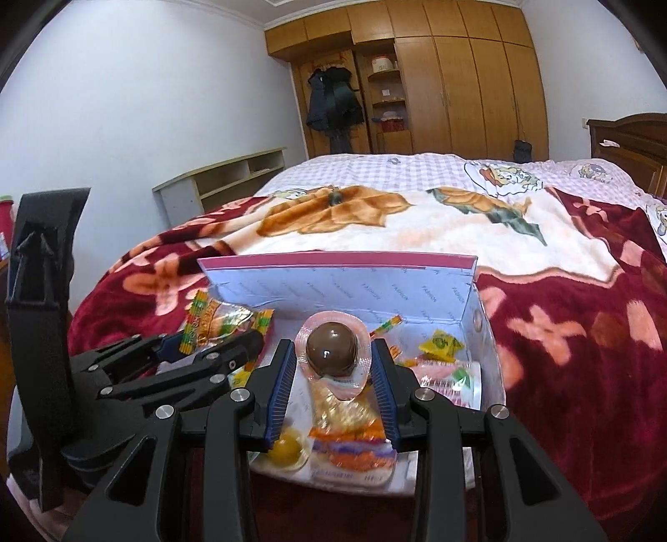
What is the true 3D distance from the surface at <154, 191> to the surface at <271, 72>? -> 217.3cm.
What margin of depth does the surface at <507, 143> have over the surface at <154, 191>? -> 68.8cm.
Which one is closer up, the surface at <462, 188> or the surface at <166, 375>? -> The surface at <166, 375>.
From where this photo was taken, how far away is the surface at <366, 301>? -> 24.5cm.
